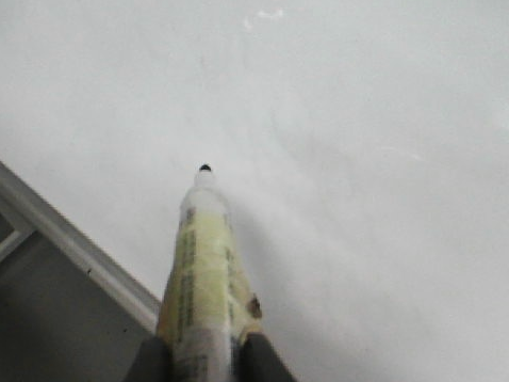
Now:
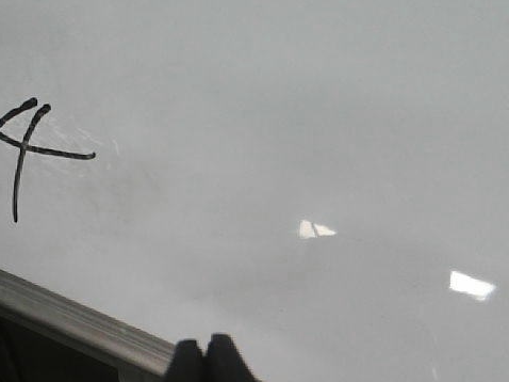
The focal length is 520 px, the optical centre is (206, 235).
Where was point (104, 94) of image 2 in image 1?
[379, 182]
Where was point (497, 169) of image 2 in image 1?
out of view
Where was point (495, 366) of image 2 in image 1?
out of view
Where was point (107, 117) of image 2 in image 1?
[375, 214]
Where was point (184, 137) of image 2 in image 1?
[495, 279]
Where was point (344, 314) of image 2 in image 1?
out of view
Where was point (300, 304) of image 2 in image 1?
out of view
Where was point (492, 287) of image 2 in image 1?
out of view
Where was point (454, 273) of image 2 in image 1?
out of view
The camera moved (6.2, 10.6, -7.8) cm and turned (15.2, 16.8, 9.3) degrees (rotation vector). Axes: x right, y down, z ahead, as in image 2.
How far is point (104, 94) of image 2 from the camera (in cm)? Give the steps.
In image 1: (379, 182)
Lens distortion: small
Corrected for the turn = (379, 182) rotated by (-15.2, -16.8, -9.3) degrees = (221, 306)
Shift in y = 306 - 94 = 212 px
Pixels from centre = 306 - 235 = 71 px
Depth = (focal length × move down - pixels from centre × move ahead) / shift = (520 × 10.6 - 71 × (-7.8)) / 212 = (5512 - (-553.8)) / 212 = 6065.8 / 212 = 28.6 cm
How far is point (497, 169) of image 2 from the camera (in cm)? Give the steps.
In image 1: out of view, so can't triangulate
Depth by eye ≈ 23.3 cm
